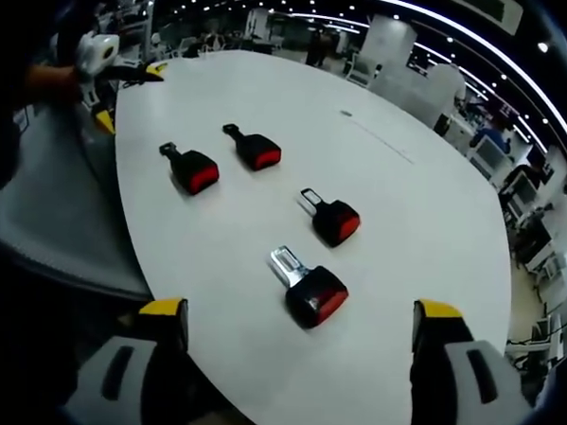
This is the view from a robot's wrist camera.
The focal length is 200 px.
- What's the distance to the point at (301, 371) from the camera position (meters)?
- Approximately 0.142 metres
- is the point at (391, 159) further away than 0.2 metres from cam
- Yes
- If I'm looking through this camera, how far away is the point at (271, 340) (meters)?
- Approximately 0.159 metres
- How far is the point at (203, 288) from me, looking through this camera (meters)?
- Approximately 0.180 metres
